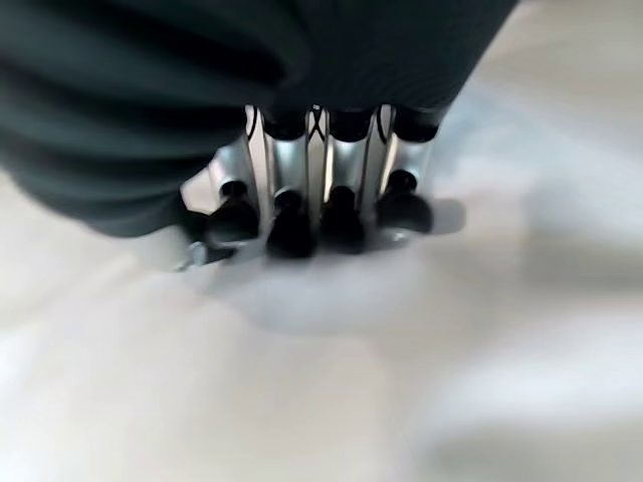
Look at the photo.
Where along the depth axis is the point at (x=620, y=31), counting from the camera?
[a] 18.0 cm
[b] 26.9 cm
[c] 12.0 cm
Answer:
a
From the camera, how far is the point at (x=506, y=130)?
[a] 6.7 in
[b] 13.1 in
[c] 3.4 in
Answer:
a
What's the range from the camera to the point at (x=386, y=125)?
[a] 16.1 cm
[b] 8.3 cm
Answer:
a
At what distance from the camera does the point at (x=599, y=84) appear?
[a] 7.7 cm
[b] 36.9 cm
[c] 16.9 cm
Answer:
c
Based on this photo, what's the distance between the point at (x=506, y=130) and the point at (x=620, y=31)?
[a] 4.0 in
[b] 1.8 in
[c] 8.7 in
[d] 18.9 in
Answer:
a
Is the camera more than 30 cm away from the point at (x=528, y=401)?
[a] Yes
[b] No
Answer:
b
